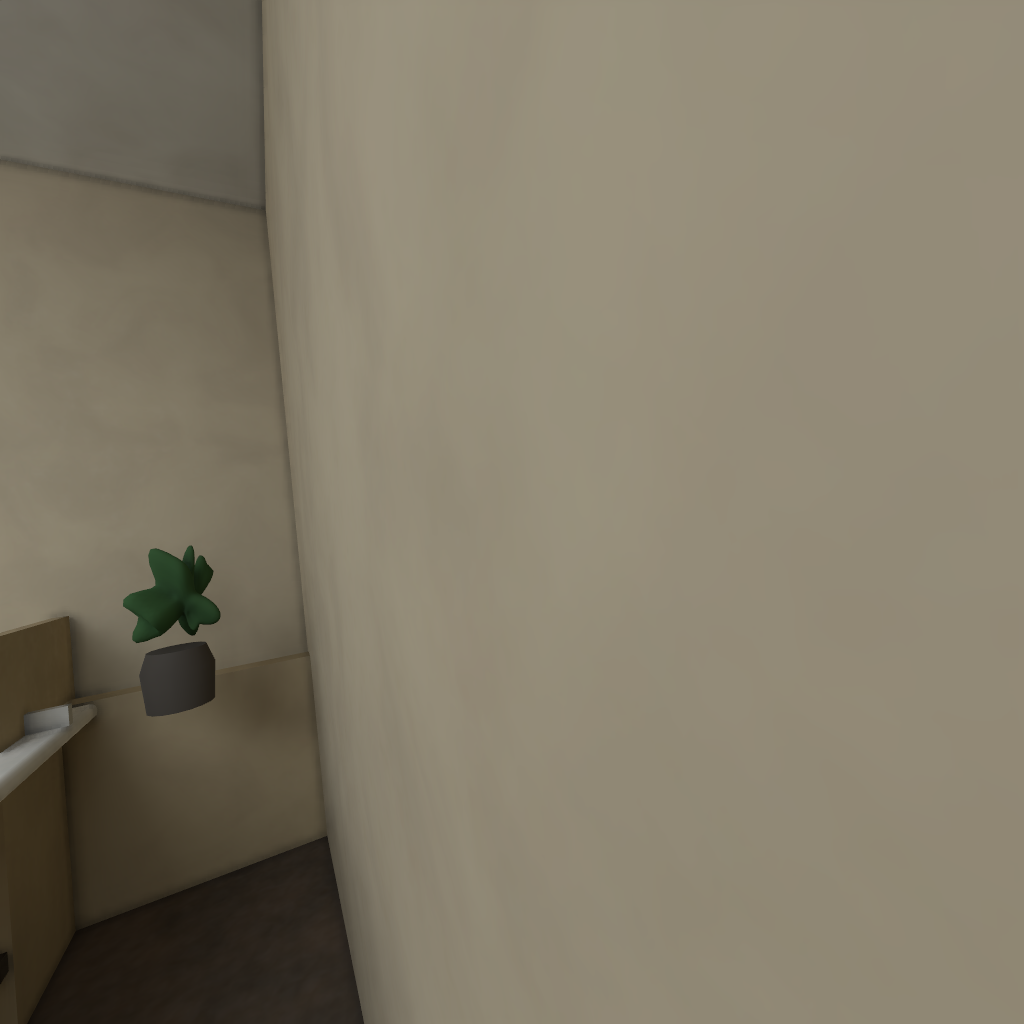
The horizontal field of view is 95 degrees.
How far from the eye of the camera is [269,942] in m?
1.443

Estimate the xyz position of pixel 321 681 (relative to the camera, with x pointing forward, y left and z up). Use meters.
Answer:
(1.503, 0.615, -0.547)

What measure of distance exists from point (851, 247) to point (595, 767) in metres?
0.183

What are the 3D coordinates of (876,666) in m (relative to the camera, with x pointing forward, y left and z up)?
(0.095, -0.074, -0.031)

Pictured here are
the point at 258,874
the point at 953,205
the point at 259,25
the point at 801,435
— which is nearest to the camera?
the point at 953,205

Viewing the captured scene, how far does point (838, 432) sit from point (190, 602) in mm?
1790

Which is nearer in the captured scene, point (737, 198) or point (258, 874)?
point (737, 198)

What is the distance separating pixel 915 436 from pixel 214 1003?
1995 mm

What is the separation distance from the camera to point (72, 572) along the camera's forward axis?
1765mm

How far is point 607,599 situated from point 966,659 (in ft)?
0.324

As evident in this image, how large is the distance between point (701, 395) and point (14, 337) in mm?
2585

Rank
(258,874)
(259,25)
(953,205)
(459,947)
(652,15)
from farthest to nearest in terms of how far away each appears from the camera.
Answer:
(258,874), (259,25), (459,947), (652,15), (953,205)

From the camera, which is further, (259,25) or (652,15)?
(259,25)

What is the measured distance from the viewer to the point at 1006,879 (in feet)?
0.262

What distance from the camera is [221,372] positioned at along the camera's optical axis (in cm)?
204.5

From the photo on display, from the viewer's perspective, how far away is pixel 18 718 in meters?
1.360

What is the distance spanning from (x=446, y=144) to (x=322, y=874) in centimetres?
222.4

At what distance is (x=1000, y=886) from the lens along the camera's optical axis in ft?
0.264

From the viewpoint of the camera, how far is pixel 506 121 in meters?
0.204

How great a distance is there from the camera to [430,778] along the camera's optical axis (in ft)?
1.342

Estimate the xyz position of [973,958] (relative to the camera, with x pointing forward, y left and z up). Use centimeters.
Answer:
(8.5, -8.4, -8.1)

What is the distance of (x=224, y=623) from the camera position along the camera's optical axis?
197.3cm

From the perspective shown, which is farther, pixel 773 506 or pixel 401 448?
pixel 401 448
